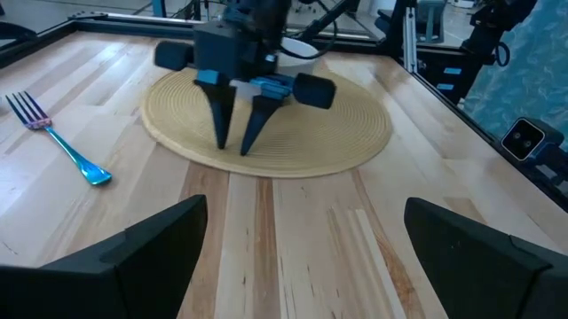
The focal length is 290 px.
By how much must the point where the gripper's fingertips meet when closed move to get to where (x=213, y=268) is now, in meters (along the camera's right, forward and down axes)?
(-0.068, 0.118, 0.065)

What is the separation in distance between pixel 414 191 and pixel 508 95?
2430mm

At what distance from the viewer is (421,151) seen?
1.304 ft

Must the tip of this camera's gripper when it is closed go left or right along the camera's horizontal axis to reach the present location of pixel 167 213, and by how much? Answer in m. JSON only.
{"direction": "left", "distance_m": 0.046}

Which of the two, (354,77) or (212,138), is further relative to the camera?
(354,77)

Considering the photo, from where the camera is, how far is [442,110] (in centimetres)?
51.8

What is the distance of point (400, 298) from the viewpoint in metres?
0.225

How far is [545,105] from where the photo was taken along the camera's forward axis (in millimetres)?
1921

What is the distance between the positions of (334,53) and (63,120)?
0.585 m

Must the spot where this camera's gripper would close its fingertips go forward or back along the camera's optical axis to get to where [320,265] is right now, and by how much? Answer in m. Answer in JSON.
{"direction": "forward", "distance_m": 0.131}

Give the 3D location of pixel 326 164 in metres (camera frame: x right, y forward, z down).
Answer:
(0.048, 0.350, 0.003)

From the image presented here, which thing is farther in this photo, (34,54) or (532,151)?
(34,54)

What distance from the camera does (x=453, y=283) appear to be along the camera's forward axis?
0.082m

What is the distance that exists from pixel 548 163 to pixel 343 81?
34.4cm

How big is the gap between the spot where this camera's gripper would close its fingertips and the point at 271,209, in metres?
0.177

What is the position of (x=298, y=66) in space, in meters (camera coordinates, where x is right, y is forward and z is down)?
(0.017, 0.393, -0.132)

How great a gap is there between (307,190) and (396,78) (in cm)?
43.9

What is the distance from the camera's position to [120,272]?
0.192 feet

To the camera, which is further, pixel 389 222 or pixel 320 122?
pixel 320 122

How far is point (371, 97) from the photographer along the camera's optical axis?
0.525 meters

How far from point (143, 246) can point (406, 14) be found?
2.526ft

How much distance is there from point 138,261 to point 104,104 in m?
0.422

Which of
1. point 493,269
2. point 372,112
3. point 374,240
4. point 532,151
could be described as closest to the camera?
point 493,269

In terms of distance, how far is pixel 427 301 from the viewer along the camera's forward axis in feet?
0.739

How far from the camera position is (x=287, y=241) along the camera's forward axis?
0.255m

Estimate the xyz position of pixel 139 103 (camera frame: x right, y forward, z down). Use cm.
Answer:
(-21.5, 41.9, -8.6)

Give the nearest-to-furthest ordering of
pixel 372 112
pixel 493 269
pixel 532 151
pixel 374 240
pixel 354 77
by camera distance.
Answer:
pixel 493 269 < pixel 374 240 < pixel 532 151 < pixel 372 112 < pixel 354 77
